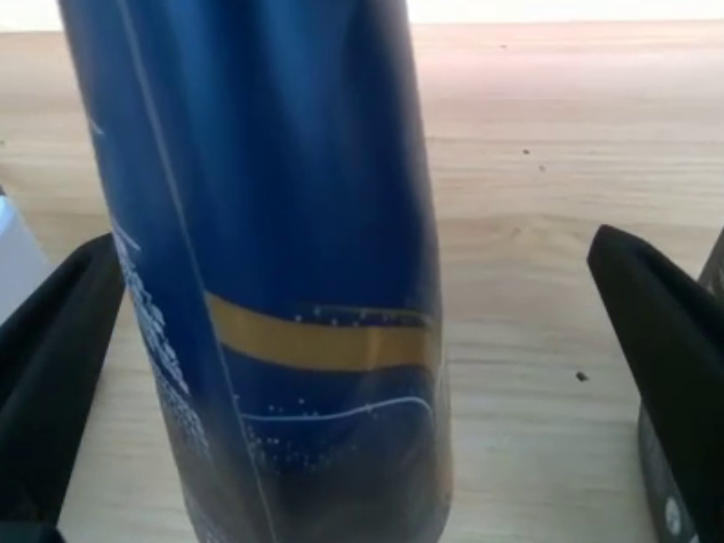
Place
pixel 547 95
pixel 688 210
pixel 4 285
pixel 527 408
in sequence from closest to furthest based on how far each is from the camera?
pixel 4 285, pixel 527 408, pixel 688 210, pixel 547 95

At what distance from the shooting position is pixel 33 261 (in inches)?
5.67

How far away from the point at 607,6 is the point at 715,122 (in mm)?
103

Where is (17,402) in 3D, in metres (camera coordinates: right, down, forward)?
(-0.045, 0.017, 0.074)

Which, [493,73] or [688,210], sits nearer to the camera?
[688,210]

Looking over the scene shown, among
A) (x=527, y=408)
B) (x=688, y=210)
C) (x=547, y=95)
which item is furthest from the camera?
(x=547, y=95)

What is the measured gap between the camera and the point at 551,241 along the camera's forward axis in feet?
0.715

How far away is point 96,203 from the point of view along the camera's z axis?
0.814ft

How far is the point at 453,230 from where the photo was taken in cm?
22.4

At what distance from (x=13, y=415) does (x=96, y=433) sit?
0.341 ft

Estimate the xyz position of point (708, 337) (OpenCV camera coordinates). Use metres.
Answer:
(0.053, 0.010, 0.094)

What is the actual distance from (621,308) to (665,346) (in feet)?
0.048

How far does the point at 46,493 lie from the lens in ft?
0.264

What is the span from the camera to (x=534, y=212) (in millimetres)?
230

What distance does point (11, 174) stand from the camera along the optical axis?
268mm

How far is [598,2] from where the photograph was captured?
1.082ft

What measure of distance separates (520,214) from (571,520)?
0.116 meters

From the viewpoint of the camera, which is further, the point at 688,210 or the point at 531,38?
the point at 531,38

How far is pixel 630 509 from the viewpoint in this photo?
0.150 meters

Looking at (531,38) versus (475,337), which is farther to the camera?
(531,38)

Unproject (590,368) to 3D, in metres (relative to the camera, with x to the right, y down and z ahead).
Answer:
(0.068, 0.029, 0.180)

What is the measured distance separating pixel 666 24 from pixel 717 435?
1.033 feet
